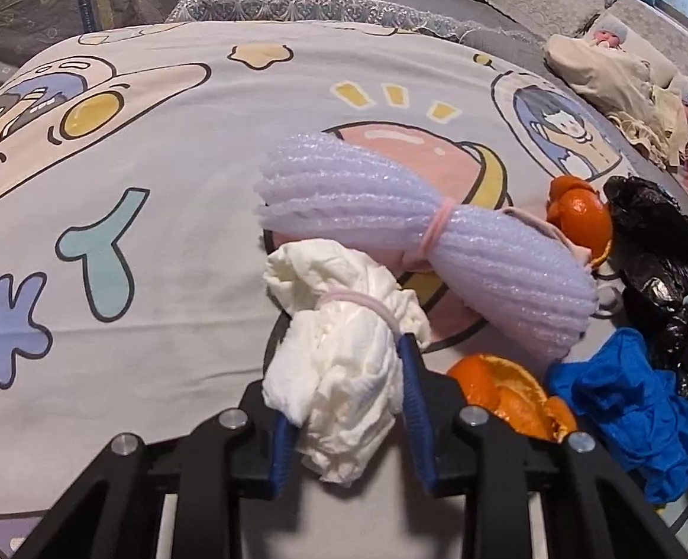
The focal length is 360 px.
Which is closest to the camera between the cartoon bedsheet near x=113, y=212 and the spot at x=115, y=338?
the spot at x=115, y=338
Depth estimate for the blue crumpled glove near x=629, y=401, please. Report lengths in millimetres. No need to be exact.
118 millimetres
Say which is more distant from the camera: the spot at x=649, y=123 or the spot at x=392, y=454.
the spot at x=649, y=123
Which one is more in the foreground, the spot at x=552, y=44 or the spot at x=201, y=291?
the spot at x=201, y=291
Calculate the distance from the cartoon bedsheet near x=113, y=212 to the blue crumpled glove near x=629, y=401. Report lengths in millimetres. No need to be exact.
255 millimetres
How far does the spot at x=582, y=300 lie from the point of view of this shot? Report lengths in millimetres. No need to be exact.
122 millimetres
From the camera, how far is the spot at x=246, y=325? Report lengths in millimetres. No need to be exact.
136 millimetres
